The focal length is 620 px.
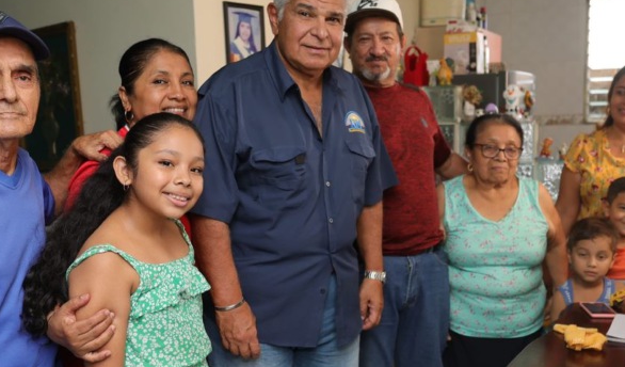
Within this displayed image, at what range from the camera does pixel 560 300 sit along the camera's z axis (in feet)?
7.37

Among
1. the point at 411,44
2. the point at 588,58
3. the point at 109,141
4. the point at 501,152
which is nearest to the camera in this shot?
the point at 109,141

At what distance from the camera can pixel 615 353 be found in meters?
1.59

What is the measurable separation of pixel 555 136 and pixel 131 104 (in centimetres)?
611

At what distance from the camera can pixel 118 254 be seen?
4.21 ft

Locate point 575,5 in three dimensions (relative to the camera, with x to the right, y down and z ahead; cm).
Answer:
(286, -193, 668)

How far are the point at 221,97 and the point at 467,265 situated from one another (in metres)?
1.06

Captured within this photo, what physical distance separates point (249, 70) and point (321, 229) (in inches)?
18.8

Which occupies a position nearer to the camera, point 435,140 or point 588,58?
point 435,140

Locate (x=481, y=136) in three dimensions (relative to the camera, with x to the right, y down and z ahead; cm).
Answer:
(59, -16, 214)

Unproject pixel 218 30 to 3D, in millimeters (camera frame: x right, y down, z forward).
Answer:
(-540, -877, 3554)

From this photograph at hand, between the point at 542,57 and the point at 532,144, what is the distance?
260 centimetres

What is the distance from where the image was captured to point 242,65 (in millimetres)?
1715

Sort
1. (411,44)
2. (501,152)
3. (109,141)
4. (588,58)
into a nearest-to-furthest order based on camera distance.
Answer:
(109,141), (501,152), (411,44), (588,58)

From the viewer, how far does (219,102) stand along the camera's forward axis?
1619 mm

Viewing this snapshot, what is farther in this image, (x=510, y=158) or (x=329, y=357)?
(x=510, y=158)

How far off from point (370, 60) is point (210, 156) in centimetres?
82

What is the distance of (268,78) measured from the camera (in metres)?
1.70

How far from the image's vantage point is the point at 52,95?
4.45 metres

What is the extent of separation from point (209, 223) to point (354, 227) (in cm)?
44

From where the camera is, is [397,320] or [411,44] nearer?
[397,320]

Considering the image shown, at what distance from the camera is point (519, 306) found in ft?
6.89

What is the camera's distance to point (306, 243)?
1.66 metres
